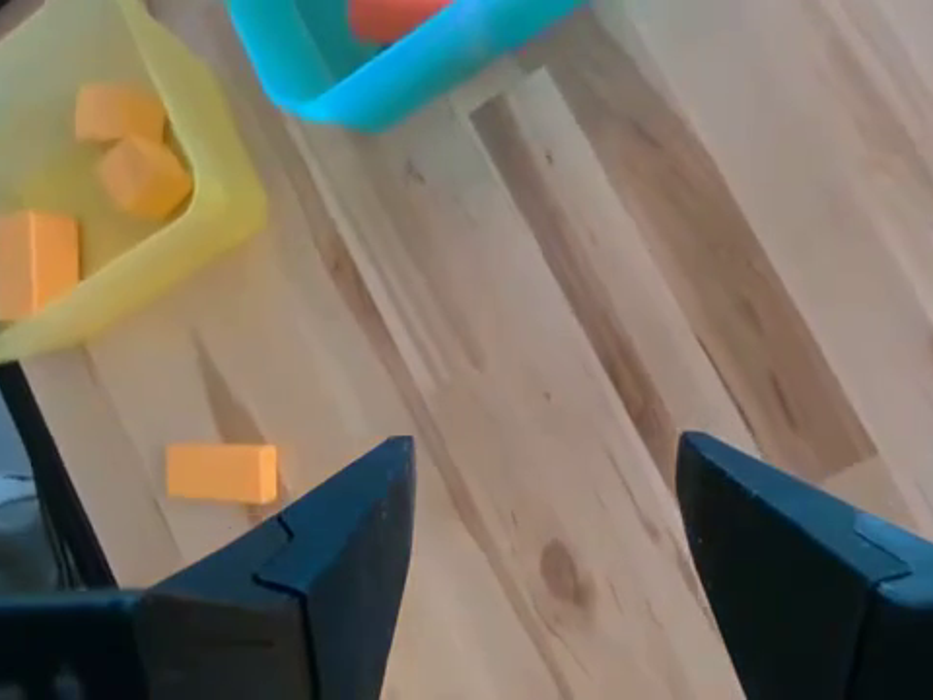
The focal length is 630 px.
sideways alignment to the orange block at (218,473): 0.158 meters left
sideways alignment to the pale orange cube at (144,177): 0.193 meters left
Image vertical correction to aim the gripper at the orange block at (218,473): down
